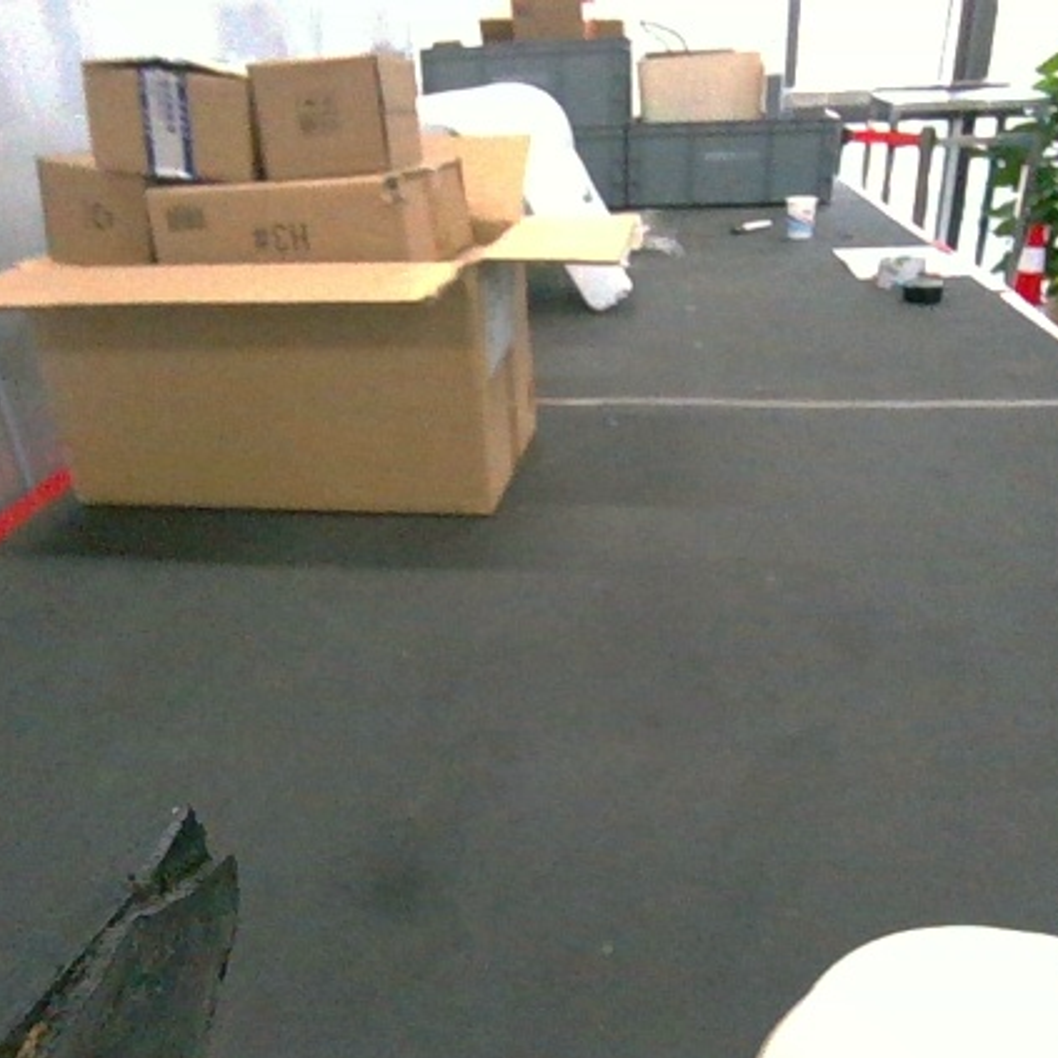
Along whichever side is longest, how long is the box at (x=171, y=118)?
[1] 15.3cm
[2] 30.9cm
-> 1
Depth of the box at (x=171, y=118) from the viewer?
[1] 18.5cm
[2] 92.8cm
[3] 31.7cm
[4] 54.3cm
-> 2
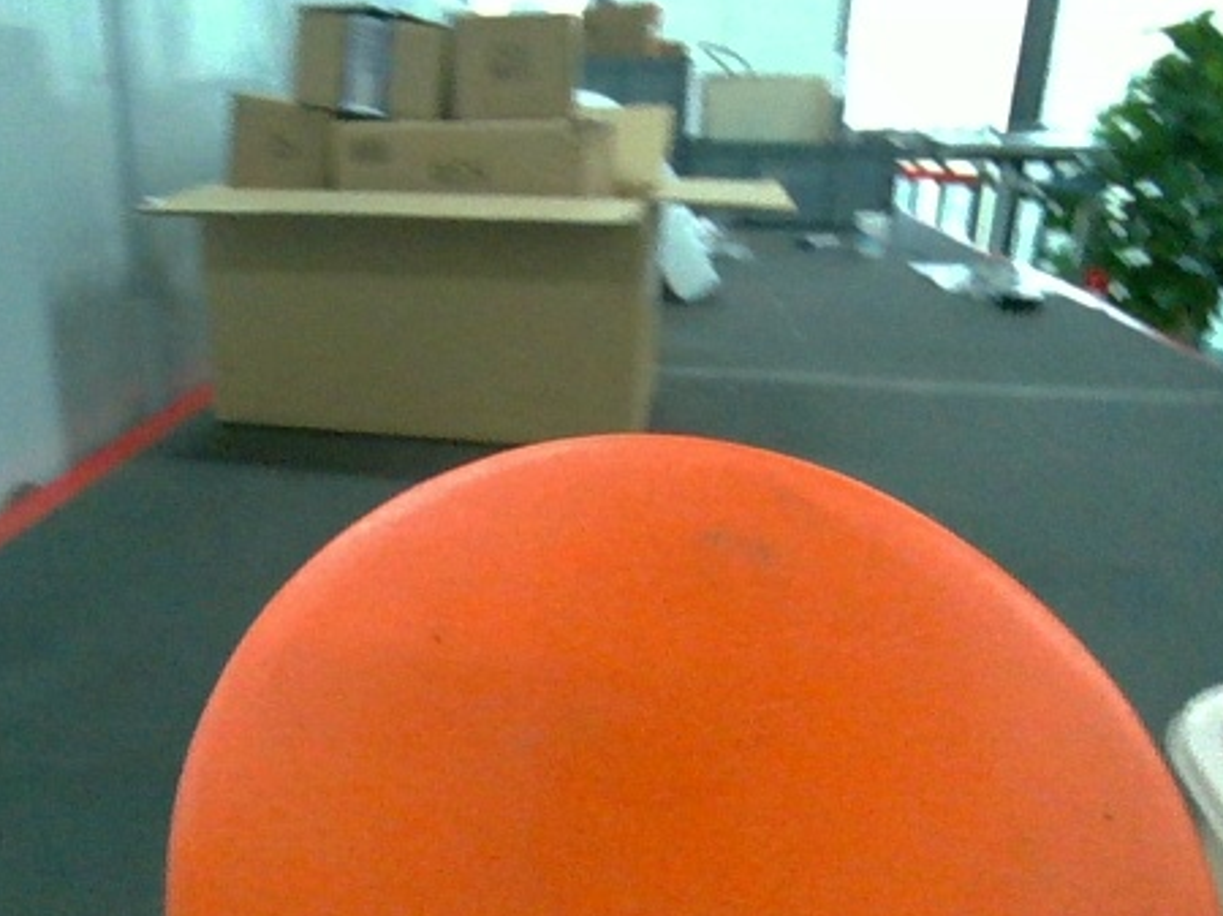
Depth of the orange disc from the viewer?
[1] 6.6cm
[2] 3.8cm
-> 1
